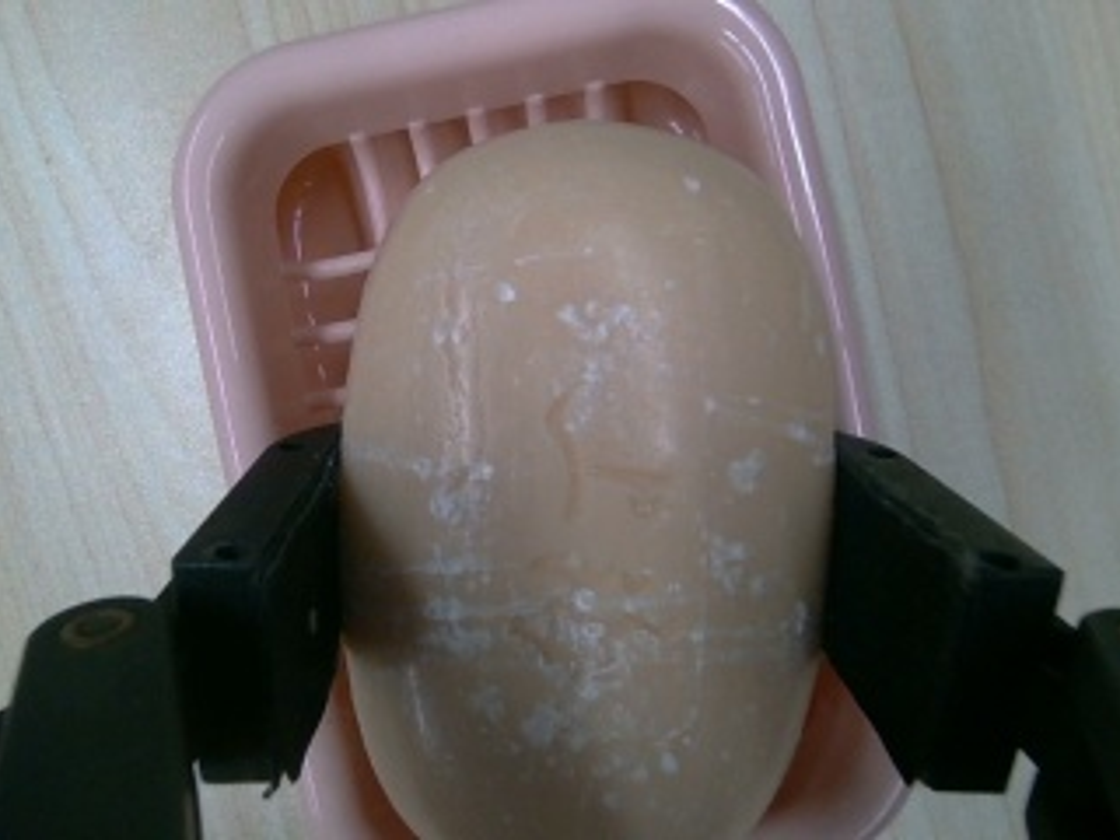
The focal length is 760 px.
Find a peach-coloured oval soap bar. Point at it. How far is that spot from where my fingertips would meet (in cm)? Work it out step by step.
Where the fingertips would meet: pixel (559, 463), depth ≈ 11.2 cm
Peach-coloured oval soap bar: pixel (589, 397), depth ≈ 6.9 cm
Forward = object depth - fingertip depth = 6.9 - 11.2 = -4.3 cm
Right of the fingertips ≈ -0.1 cm
Down from the fingertips ≈ -0.9 cm
Total distance = √(forward² + right² + down²) = √((-4.3)² + (-0.1)² + (-0.9)²) = 4.4 cm
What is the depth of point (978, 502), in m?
0.13
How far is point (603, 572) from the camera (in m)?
0.07
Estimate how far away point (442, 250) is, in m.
0.07
